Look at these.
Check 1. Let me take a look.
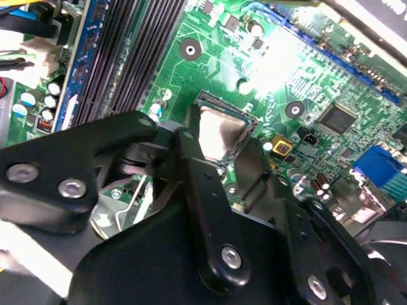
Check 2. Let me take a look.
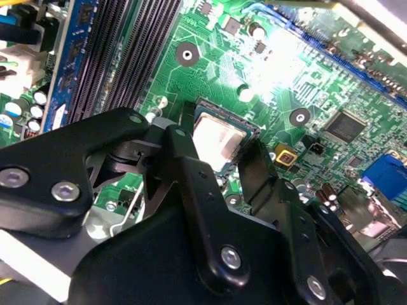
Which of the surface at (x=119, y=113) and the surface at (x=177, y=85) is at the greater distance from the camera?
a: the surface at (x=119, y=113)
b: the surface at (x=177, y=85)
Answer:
b: the surface at (x=177, y=85)
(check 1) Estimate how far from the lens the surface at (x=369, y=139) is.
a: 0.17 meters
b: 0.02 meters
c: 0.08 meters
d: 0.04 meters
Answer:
a: 0.17 meters
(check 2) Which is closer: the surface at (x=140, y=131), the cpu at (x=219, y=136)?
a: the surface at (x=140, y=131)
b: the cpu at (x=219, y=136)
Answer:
a: the surface at (x=140, y=131)
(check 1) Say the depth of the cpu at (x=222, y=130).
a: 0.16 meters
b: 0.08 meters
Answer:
a: 0.16 meters
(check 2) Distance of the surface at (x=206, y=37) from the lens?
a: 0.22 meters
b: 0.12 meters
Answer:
b: 0.12 meters
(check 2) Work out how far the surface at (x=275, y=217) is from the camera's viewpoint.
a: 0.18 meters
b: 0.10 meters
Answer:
b: 0.10 meters
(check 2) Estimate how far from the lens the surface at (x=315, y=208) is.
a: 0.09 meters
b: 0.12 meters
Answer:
b: 0.12 meters
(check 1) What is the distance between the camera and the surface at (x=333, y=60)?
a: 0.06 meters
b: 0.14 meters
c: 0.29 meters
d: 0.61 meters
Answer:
b: 0.14 meters
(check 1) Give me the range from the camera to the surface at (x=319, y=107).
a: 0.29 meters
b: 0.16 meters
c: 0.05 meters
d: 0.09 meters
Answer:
b: 0.16 meters
